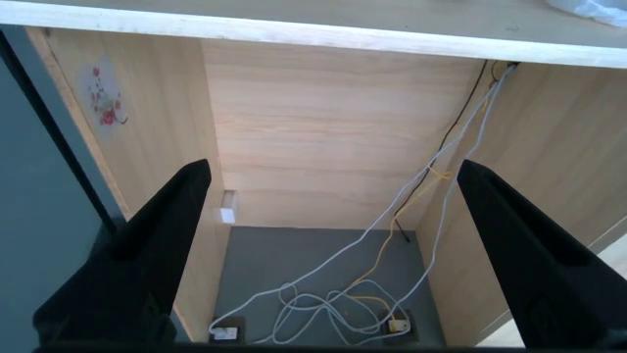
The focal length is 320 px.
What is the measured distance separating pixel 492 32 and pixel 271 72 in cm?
64.0

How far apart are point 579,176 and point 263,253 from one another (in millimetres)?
948

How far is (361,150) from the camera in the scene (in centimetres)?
102.8

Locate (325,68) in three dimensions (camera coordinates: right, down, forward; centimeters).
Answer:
(2.1, -29.9, 83.1)

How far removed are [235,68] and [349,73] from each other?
287mm

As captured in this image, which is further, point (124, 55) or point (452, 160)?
point (452, 160)

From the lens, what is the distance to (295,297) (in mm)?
1122

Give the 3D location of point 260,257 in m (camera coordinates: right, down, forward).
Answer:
(-0.210, 0.260, 1.207)

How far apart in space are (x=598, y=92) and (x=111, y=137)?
30.97 inches

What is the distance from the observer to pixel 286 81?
33.51 inches

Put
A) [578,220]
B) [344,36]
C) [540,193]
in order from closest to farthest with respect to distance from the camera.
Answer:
[344,36] < [578,220] < [540,193]

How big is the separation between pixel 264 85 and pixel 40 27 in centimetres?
60.8

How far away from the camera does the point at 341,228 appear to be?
1.304 m

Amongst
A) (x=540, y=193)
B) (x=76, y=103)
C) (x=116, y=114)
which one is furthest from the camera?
(x=540, y=193)

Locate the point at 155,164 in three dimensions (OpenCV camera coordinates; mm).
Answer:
(-252, -35, 507)

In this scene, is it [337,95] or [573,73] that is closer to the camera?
[573,73]

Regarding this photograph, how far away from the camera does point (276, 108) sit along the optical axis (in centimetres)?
90.2

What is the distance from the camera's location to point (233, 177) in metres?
1.079

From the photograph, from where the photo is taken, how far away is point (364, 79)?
2.820 feet

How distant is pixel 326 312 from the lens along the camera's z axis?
110.5 cm

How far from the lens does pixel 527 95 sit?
2.494ft

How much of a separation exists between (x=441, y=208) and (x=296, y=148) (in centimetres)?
53.0
